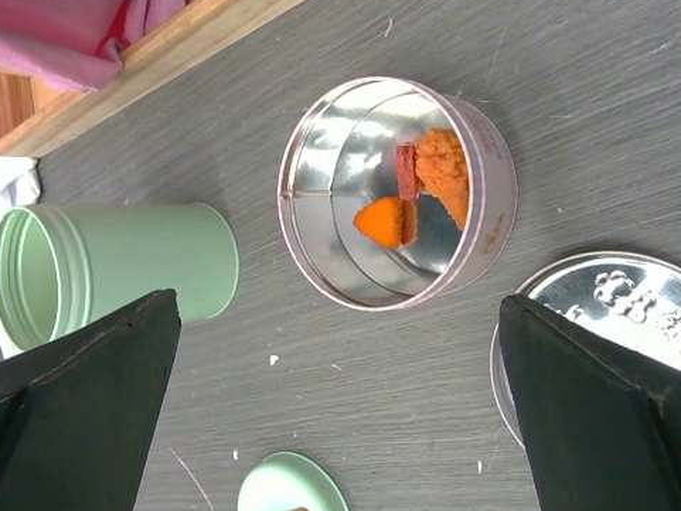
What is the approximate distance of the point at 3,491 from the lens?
2.94 inches

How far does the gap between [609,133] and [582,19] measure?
0.07 meters

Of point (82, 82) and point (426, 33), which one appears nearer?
point (426, 33)

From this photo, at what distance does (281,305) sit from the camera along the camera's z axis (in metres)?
0.46

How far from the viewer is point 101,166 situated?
595 mm

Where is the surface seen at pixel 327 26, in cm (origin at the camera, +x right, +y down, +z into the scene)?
(-0.9, -16.9, 40.3)

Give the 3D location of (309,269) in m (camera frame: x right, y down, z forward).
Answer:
(-0.020, 0.009, 0.355)

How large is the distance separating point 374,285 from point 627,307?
0.15 m

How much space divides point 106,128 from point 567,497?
58.5cm

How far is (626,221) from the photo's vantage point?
11.72 inches

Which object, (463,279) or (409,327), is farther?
(409,327)

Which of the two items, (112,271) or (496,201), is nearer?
(496,201)

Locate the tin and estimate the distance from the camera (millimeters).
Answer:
[324, 162], 372 millimeters

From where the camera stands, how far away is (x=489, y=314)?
35.0 centimetres

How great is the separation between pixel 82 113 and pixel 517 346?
0.55 metres

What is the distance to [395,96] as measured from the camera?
332 mm

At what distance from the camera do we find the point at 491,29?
332mm

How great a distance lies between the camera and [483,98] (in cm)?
33.9
